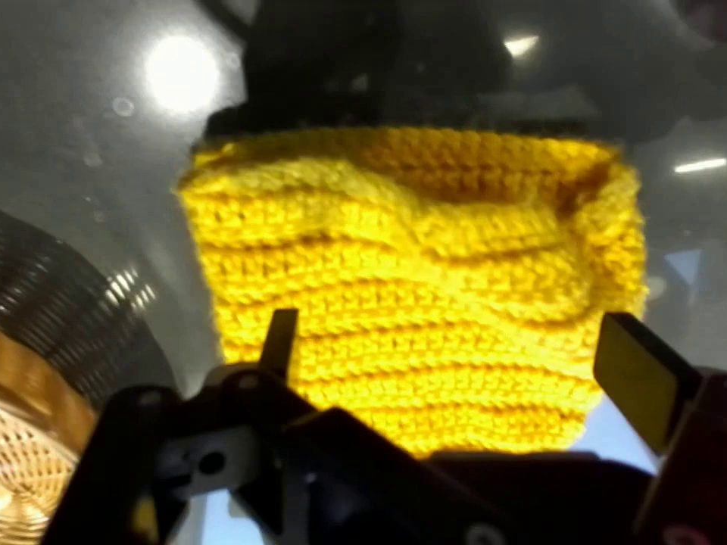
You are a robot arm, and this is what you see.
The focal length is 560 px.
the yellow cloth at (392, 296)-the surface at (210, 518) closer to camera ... The yellow cloth at (392, 296)
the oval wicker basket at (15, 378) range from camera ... 0.18 m
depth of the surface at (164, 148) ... 0.18 m
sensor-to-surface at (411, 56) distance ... 0.18 m
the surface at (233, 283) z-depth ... 0.19 m
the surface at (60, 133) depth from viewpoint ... 0.18 m
